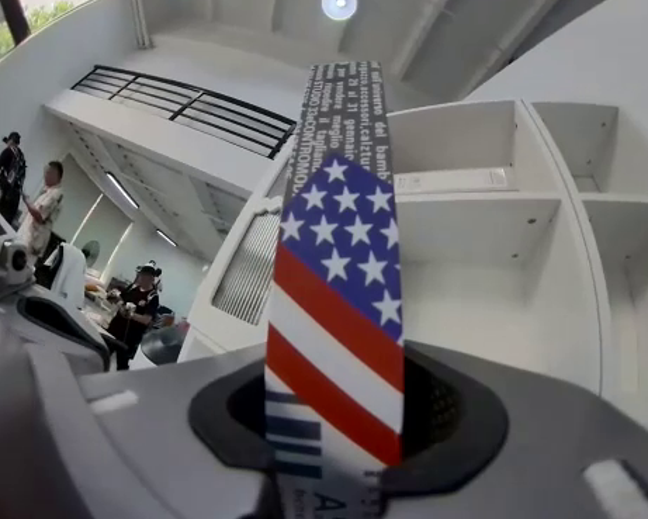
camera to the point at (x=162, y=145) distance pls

approx. 1.95 m

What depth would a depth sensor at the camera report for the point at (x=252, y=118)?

approx. 2.41 m

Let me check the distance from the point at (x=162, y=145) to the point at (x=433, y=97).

approx. 4.32 m

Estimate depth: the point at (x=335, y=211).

approx. 0.08 m

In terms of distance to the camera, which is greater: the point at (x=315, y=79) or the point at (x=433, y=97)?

the point at (x=433, y=97)

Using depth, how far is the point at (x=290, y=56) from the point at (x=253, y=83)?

approx. 0.86 m

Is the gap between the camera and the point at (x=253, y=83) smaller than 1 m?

no

